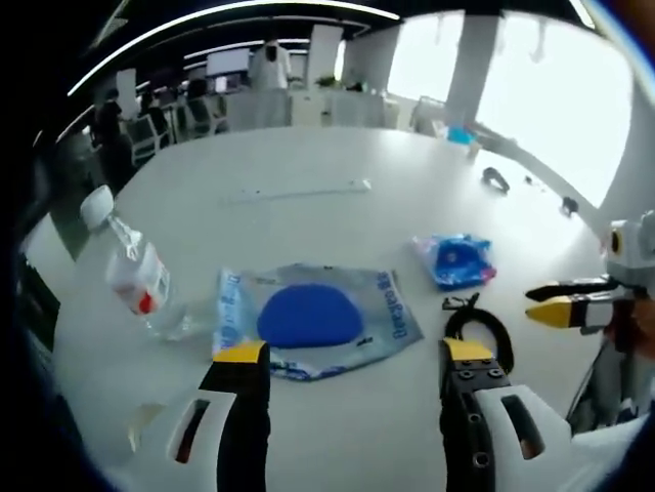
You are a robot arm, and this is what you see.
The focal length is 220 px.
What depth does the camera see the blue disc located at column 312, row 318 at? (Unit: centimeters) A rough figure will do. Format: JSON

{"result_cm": 22}

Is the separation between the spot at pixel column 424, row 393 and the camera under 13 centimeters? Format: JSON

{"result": false}

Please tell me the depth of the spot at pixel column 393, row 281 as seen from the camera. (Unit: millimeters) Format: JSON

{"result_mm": 260}

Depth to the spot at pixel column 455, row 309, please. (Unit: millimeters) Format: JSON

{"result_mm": 243}

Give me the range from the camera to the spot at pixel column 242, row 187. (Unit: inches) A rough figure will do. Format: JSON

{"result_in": 16}

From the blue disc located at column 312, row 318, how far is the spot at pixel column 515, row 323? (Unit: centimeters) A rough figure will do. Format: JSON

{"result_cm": 30}

